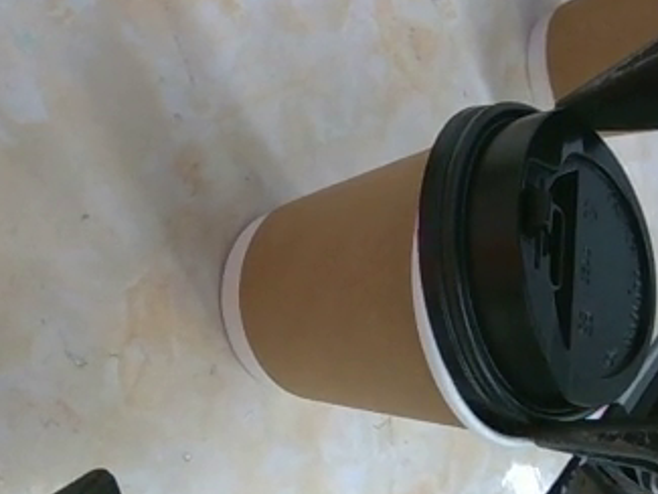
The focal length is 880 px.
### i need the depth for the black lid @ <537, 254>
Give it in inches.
~8.1 in

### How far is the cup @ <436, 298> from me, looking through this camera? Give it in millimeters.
~205 mm

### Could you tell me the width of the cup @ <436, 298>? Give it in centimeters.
~7.8 cm

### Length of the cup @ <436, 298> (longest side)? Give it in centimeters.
~11.8 cm

